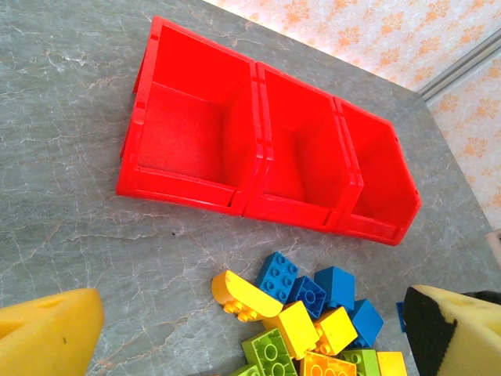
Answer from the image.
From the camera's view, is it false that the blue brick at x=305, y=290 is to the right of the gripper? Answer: no
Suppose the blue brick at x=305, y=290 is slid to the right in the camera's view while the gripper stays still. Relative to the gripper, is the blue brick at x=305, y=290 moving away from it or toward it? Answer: away from it
